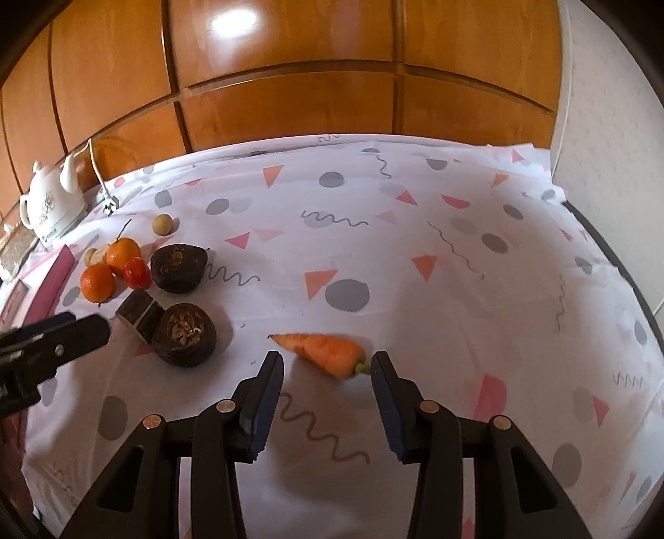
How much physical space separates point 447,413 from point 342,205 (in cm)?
23.0

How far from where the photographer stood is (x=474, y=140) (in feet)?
1.21

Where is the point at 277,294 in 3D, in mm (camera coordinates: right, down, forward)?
(-34, 3, 177)

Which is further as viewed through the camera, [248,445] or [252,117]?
[252,117]

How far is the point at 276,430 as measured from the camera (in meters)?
0.11

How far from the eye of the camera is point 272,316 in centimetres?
16.4

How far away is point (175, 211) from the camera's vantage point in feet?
0.91

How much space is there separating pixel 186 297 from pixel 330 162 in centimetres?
22.1

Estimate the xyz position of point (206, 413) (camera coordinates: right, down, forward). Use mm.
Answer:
(-39, 40, 70)

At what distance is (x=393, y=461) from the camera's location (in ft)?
0.32

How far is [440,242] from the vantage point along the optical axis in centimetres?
21.2

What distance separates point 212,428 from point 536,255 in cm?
29.5

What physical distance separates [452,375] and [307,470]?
93 millimetres

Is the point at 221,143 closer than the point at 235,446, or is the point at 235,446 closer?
the point at 235,446

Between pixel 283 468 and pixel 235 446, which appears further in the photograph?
pixel 283 468

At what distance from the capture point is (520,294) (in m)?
0.16

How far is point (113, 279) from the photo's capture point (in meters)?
0.18

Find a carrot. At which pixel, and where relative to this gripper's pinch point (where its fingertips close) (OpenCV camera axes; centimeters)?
(328,353), offset (0.0, -0.4, -0.1)
